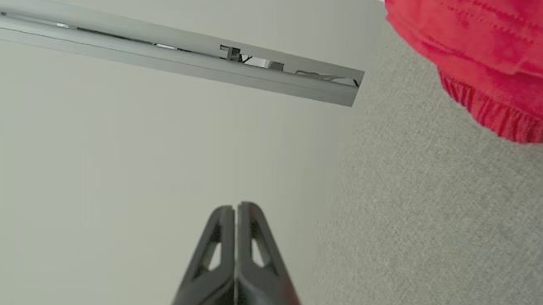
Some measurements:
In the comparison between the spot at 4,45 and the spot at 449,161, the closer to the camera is the spot at 449,161.
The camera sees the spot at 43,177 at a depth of 76.0 cm.
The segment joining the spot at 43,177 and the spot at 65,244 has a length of 17.1 cm.
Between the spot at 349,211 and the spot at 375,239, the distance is 7.2 cm.
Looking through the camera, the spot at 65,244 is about 83.9 cm away.
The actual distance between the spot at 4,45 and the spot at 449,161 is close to 70.5 cm.
